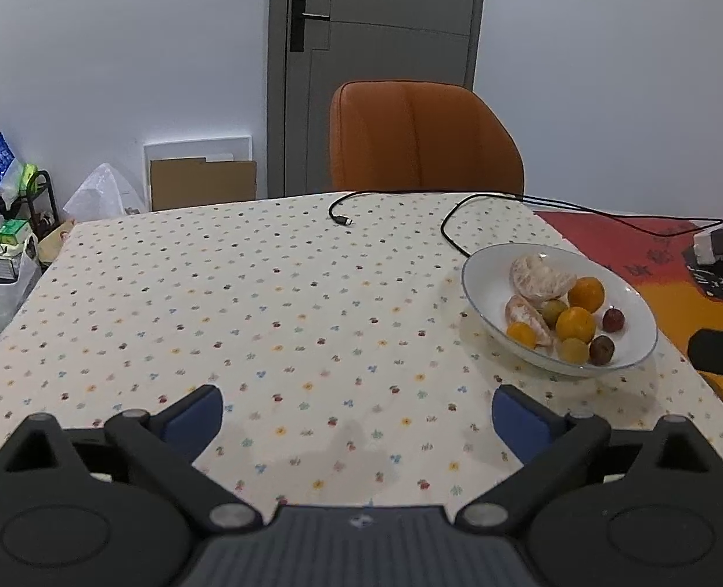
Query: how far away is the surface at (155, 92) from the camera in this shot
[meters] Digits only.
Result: 1.436
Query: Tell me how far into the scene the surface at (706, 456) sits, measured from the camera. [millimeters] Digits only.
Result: 66
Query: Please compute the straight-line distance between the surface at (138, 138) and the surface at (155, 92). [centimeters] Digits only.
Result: 20.6
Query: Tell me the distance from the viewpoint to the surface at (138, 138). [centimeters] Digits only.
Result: 151.5
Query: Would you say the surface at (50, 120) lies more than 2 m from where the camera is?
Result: No.
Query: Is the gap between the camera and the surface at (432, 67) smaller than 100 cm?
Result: No.
